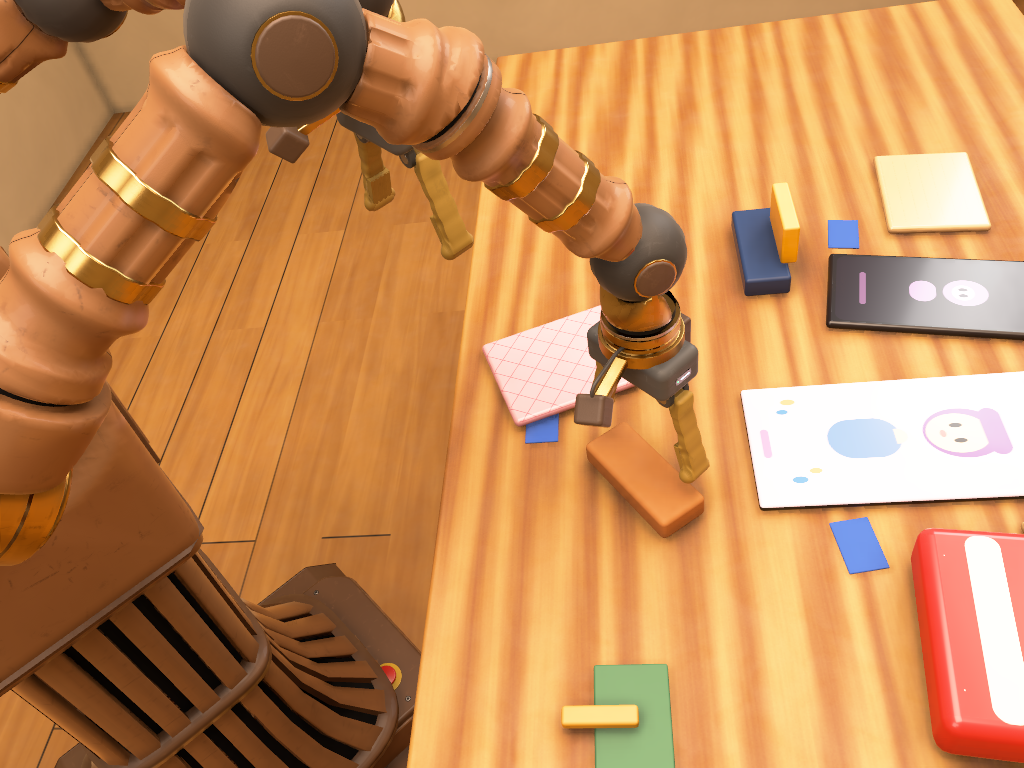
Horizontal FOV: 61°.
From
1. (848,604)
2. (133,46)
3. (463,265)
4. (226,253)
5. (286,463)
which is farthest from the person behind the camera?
(133,46)

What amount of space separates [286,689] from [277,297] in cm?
136.6

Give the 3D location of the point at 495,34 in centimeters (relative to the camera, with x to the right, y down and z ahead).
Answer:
(-5.4, -113.7, 282.8)

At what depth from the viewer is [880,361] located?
0.886m

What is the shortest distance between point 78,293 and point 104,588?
371 millimetres

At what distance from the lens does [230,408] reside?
2.000 m

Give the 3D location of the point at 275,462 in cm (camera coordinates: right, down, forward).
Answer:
(-50.7, 16.8, 186.6)

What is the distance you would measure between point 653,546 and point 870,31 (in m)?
0.965

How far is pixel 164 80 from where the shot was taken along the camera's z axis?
0.434 metres

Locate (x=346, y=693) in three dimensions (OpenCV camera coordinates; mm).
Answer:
(-229, 428, 1204)

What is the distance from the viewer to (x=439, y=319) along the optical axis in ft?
6.864

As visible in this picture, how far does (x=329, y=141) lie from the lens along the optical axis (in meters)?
2.742

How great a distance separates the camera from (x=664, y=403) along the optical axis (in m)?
0.718

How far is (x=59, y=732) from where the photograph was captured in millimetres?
1521

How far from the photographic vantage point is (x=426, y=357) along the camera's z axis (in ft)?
6.596

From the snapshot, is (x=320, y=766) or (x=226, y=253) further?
(x=226, y=253)

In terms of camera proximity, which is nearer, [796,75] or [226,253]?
[796,75]

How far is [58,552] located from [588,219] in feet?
1.596

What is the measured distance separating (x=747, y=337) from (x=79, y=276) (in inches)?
26.77

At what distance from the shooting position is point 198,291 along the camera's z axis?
232.1cm

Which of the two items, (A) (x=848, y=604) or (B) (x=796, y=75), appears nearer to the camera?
(A) (x=848, y=604)

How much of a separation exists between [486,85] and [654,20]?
8.266 ft

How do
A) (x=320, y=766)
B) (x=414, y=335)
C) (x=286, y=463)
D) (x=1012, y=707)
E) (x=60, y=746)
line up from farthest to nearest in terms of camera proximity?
(x=414, y=335) → (x=286, y=463) → (x=60, y=746) → (x=320, y=766) → (x=1012, y=707)
